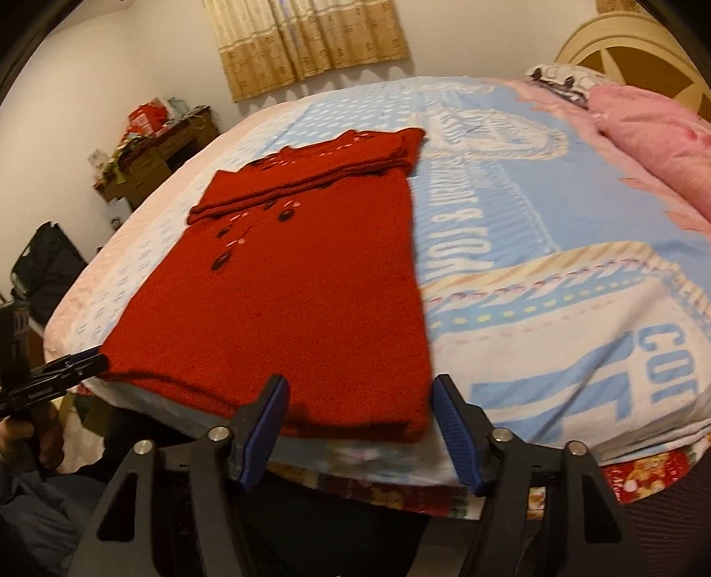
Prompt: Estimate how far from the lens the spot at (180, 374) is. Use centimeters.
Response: roughly 15.7cm

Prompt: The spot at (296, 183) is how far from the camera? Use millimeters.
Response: roughly 354mm

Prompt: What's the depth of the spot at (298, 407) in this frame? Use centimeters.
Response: roughly 12.4cm

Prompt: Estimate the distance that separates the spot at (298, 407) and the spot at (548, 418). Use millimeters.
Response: roughly 118mm

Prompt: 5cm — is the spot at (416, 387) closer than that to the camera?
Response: no

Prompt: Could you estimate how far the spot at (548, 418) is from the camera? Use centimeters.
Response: roughly 8.8cm

